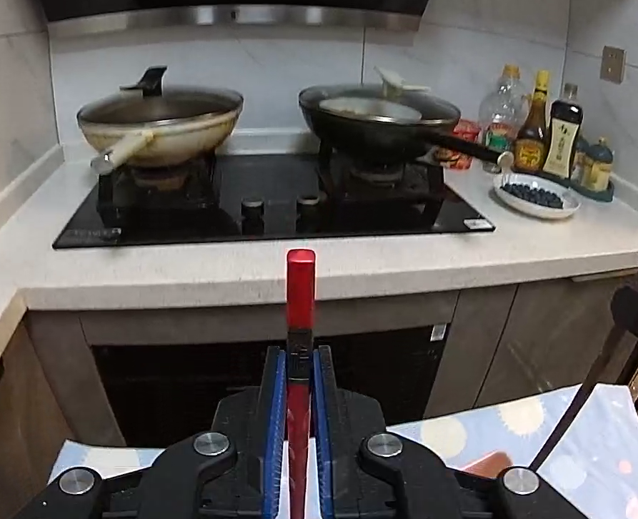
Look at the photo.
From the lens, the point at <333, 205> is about 790 millimeters away.
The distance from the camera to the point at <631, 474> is 371 millimeters.
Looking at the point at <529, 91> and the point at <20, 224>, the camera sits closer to the point at <20, 224>.
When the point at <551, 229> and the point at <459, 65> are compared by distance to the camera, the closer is the point at <551, 229>.
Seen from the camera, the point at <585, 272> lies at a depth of 707 millimeters.
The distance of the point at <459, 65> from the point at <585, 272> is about 663 millimeters.
